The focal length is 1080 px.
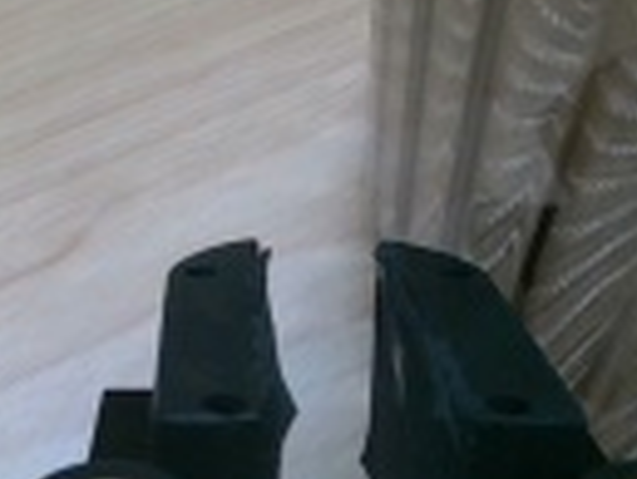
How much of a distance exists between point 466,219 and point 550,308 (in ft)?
0.056

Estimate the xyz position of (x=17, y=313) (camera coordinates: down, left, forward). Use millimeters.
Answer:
(10, 42, 147)

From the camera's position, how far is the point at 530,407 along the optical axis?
8.0 cm

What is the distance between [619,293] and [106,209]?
73 mm

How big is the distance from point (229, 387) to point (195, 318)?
0.011 metres

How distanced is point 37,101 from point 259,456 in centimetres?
10.6

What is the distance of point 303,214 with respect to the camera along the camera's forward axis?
15.8cm

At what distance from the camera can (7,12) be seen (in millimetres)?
177

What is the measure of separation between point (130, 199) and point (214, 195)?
13mm

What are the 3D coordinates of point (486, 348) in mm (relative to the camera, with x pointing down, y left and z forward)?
(9, -13, 89)

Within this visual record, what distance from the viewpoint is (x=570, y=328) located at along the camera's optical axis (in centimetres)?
14.0

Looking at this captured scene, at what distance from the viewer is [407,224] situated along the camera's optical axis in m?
0.151

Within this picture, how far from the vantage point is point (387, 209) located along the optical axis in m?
0.156

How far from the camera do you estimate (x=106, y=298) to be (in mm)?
149

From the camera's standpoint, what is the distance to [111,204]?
0.157m

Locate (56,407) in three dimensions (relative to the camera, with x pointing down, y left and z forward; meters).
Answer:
(0.022, 0.035, 0.140)

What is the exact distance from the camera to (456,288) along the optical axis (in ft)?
0.332
